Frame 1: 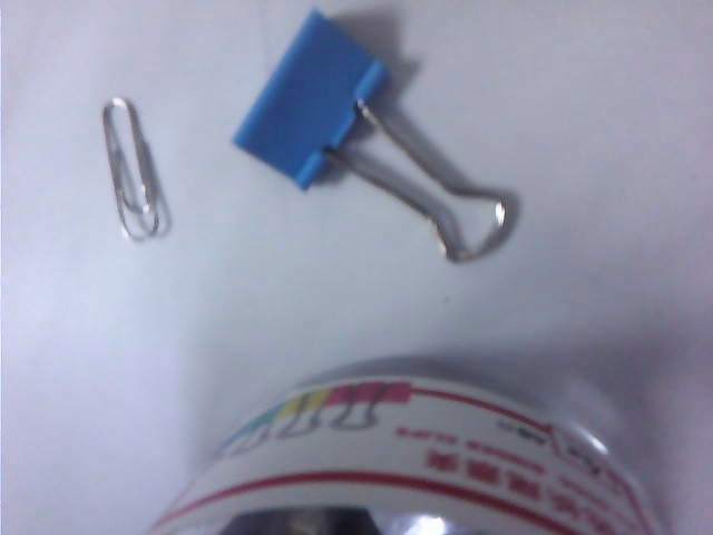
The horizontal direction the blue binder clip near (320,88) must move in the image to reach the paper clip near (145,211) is left.
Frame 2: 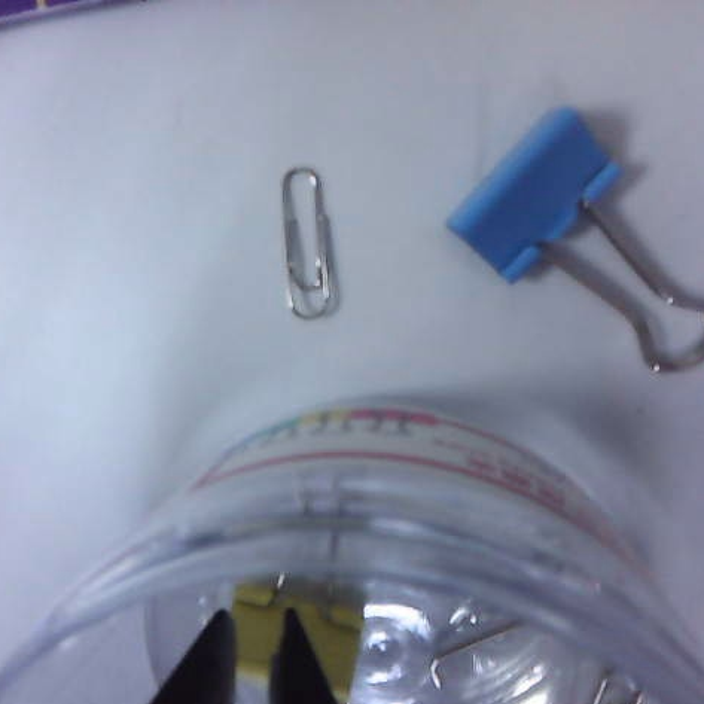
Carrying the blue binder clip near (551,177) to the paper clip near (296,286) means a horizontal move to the left in the frame.
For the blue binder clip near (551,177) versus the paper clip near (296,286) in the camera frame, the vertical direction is up.
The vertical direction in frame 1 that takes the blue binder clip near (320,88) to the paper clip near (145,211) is down.
